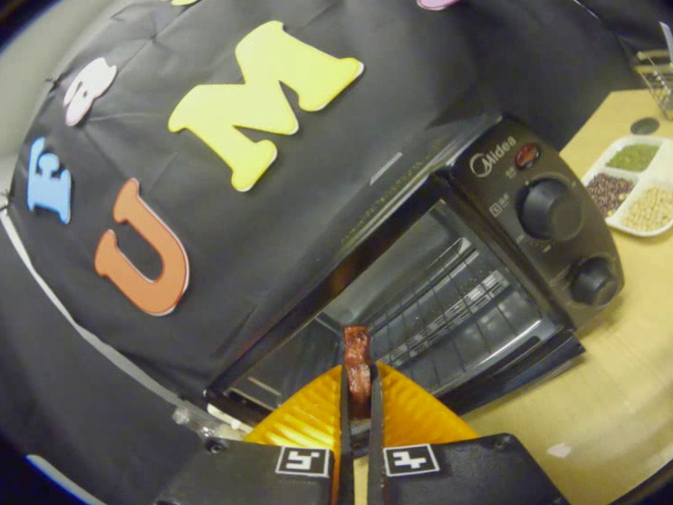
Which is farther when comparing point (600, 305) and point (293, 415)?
point (600, 305)

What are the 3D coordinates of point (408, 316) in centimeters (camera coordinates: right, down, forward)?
(8.9, 9.2, 34.6)

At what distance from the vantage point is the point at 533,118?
427mm

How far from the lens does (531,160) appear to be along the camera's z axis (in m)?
0.123

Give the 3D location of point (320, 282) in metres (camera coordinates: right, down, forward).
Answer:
(-0.010, 0.020, 0.168)

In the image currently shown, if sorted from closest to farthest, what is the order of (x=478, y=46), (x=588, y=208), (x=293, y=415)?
(x=293, y=415) < (x=588, y=208) < (x=478, y=46)

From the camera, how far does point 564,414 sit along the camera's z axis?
5.07 inches

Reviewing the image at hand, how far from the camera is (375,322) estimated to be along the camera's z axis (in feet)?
1.321

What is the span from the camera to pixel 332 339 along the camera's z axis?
0.393 metres

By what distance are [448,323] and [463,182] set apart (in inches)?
7.76

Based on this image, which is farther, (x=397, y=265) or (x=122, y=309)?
(x=122, y=309)

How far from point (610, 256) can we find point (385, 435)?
0.191 metres

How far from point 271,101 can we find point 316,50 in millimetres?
156

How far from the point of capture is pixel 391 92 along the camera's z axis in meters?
0.448

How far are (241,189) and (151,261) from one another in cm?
30.0

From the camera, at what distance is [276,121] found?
1.602ft

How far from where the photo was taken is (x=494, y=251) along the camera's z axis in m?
0.158

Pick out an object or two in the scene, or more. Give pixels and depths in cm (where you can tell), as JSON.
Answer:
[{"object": "black toaster oven", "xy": [462, 273], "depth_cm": 31.9}, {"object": "food", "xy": [358, 365]}]
